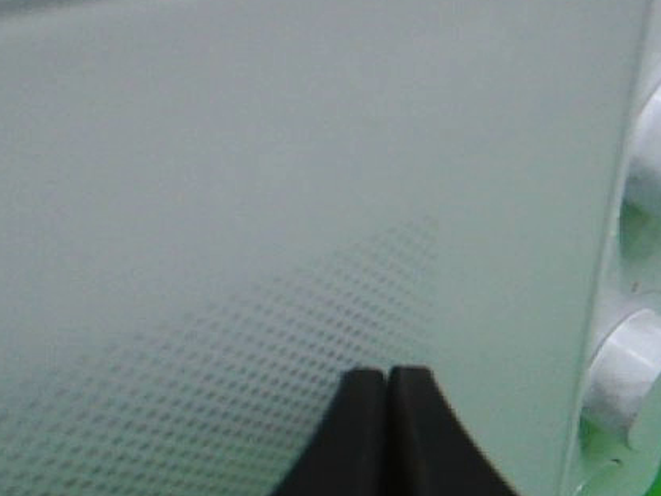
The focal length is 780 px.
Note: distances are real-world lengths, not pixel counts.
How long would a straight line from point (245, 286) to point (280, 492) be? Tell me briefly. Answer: Approximately 3.1 centimetres.
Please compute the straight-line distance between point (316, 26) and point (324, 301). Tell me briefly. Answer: They're about 4.0 centimetres apart.
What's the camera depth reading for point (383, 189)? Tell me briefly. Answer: About 11.7 centimetres from the camera.
